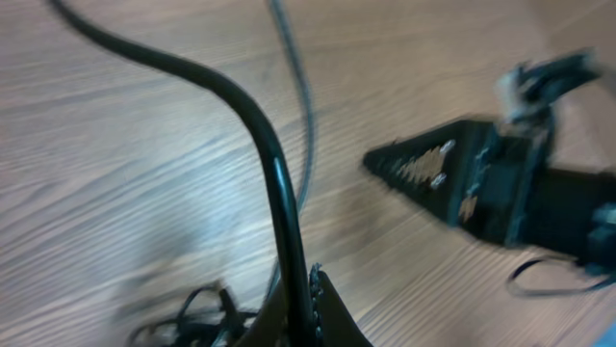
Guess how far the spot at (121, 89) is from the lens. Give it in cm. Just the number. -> 37.3
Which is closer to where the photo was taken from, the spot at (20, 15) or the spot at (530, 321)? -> spot at (20, 15)
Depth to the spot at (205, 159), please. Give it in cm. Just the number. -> 39.0
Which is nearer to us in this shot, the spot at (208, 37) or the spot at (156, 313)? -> spot at (156, 313)
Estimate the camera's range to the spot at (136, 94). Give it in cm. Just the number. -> 37.7
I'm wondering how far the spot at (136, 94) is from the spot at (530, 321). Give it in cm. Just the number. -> 69.1
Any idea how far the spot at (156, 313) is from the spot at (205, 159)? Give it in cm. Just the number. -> 18.1
